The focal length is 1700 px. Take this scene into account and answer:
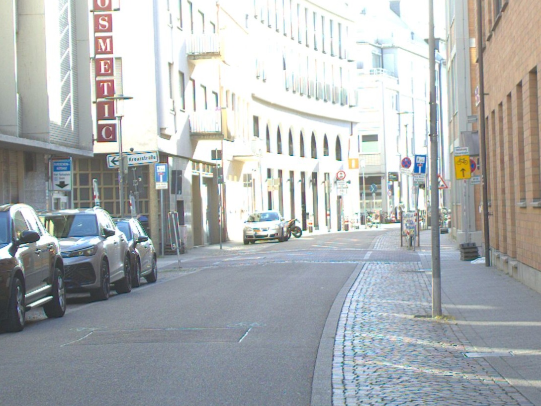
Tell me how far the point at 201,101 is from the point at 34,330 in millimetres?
44599

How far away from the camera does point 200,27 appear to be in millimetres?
66527

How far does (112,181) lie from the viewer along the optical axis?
163 feet

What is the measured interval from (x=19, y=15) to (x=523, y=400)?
25.5 meters

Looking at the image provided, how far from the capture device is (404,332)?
1973 cm

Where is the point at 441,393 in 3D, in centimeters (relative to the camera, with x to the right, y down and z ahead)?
(135, 150, 1348)

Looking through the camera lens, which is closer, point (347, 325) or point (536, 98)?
point (347, 325)

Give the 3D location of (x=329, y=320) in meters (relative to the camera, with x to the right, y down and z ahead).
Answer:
(0.75, 1.50, 21.89)

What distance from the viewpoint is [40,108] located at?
4036 centimetres

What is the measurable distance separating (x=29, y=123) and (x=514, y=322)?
18.3 meters

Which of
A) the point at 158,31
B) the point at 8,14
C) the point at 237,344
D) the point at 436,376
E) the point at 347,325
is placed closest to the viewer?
the point at 436,376

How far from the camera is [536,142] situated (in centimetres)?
3022

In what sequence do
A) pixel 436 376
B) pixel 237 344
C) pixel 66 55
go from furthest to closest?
pixel 66 55
pixel 237 344
pixel 436 376

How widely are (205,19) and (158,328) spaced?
48882mm

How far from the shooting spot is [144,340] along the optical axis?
63.1 feet

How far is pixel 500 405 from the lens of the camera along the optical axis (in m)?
12.7

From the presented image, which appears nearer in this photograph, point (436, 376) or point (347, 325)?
point (436, 376)

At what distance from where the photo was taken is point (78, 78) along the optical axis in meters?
44.5

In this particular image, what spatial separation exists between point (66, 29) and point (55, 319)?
20.1 metres

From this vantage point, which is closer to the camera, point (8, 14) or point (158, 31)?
point (8, 14)

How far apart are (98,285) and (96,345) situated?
1061cm

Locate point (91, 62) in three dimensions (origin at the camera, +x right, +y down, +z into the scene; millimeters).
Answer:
(-4904, -3801, 46633)

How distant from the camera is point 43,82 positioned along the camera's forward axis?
132 feet
